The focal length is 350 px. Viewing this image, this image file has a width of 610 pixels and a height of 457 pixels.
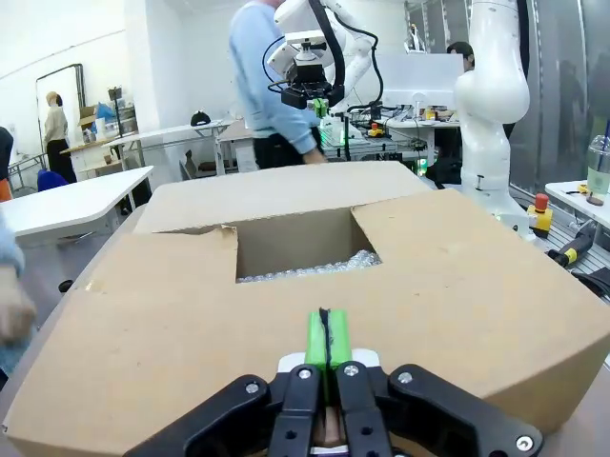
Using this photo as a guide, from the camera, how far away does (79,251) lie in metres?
2.92

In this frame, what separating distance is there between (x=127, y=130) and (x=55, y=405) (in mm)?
4685

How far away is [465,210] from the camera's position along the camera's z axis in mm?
299

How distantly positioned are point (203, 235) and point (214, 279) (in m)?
0.09

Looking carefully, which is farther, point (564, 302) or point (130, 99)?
point (130, 99)

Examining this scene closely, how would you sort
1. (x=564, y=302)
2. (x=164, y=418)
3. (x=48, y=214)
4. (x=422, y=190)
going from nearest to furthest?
(x=164, y=418)
(x=564, y=302)
(x=422, y=190)
(x=48, y=214)

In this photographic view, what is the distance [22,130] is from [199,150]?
342.6 cm

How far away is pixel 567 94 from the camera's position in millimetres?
2325

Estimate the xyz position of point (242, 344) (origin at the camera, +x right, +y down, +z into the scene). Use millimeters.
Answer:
(-31, 57, 169)

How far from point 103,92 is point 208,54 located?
1875 millimetres

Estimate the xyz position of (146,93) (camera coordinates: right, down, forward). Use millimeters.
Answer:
(-1758, -1569, 3391)

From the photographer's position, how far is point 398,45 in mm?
4741

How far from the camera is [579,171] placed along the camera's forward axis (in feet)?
7.79

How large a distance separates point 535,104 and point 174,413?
12.855 ft

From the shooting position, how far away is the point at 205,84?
15.261 feet

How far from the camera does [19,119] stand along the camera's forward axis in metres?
4.30

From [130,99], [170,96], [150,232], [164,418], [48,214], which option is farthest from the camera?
[130,99]

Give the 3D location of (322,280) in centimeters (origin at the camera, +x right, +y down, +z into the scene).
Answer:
(1.3, 3.0, 21.9)

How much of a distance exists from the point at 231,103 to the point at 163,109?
4.771ft

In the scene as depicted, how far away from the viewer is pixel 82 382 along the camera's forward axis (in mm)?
141

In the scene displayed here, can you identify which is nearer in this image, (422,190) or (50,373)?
(50,373)

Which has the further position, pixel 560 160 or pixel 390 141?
pixel 560 160

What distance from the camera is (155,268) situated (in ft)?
0.82
